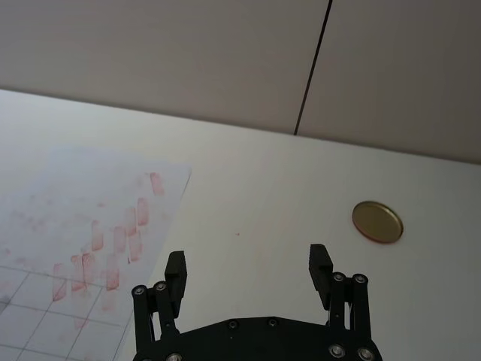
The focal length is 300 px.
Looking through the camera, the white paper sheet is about 0.330 meters away.
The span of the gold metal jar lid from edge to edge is 0.066 meters.
